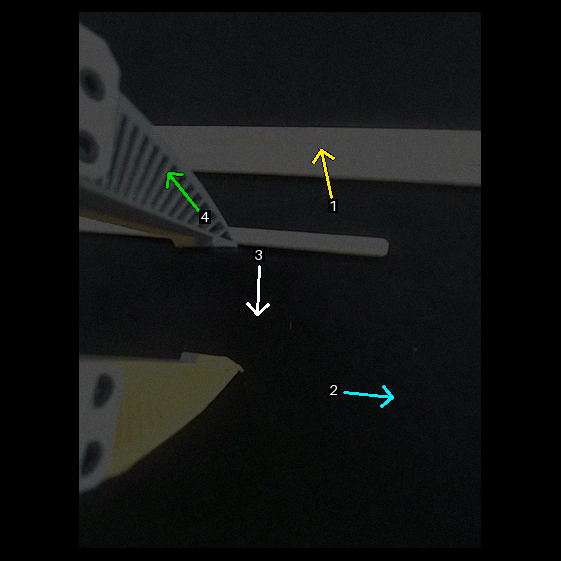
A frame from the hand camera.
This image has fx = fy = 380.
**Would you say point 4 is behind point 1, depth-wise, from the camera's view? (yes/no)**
no

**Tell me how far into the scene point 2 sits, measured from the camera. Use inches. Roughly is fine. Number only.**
5

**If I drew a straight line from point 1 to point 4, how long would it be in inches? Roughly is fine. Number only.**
2

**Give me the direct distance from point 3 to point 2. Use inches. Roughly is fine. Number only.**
2

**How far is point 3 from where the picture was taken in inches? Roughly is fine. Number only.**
5

